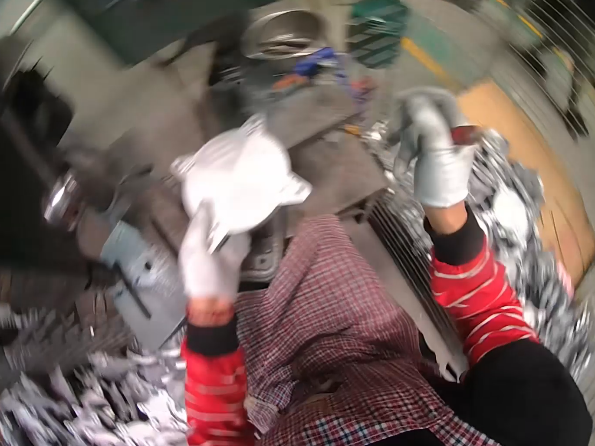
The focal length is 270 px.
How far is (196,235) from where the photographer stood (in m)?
0.297

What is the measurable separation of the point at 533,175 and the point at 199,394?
4.359 ft

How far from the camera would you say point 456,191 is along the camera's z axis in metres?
0.212

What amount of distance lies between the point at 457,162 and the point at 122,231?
0.586 m

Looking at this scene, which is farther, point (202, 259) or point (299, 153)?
point (299, 153)

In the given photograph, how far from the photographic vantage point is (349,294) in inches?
19.96

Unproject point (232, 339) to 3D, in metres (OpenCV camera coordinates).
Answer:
(-0.085, 0.150, 0.315)

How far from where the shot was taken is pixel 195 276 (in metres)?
0.291

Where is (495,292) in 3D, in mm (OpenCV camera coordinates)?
(252, 93, 265)

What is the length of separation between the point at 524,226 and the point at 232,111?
40.12 inches

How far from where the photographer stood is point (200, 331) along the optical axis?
0.957 ft

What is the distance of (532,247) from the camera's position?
0.721 meters

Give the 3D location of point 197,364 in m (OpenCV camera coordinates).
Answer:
(-0.129, 0.180, 0.289)

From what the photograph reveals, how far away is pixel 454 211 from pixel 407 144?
0.275 feet

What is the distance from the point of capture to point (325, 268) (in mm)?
539

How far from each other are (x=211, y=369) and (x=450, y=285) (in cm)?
31.9

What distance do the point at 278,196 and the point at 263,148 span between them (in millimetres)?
68

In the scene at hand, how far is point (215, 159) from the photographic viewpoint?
0.337m

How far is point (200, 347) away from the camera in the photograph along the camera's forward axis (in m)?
0.289

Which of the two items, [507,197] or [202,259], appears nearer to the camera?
[202,259]
